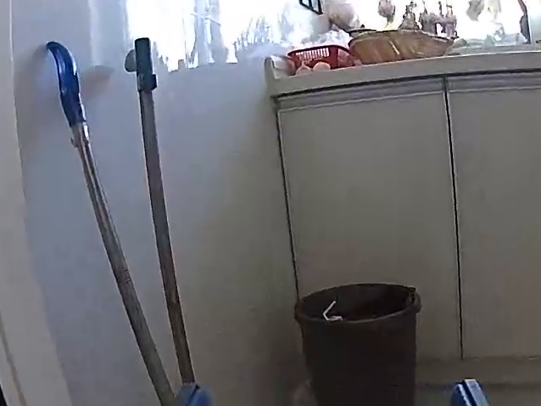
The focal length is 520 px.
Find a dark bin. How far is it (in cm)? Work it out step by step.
Location: (361, 360)
Endpoints: (307, 376), (415, 356)
Apparent span = √((415 - 307)² + (376 - 356)²) = 110 px
True span ≈ 22.6 cm
Depth = focal length × true span / apparent span = 520 × 22.6 / 110 = 106.8 cm
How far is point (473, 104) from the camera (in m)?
1.073
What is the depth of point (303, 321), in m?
1.051
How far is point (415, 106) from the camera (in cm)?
111.6
